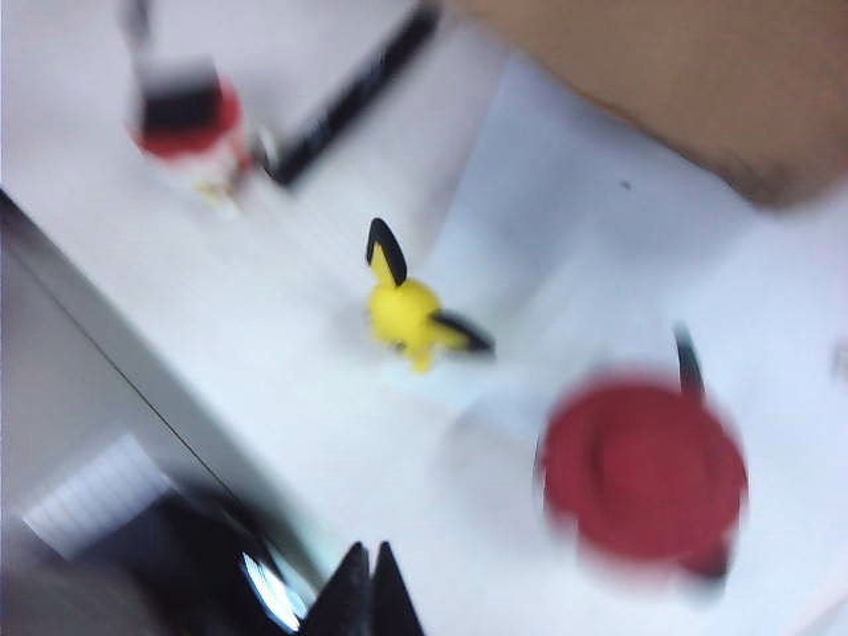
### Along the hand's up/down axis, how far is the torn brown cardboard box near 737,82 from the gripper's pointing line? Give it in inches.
1.8 in up.

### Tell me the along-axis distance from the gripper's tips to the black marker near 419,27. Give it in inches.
12.0 in.

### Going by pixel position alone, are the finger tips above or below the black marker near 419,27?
Below.

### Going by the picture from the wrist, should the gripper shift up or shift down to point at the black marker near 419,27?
Up.

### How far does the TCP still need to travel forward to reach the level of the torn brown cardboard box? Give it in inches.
5.1 in.

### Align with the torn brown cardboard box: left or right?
Right.

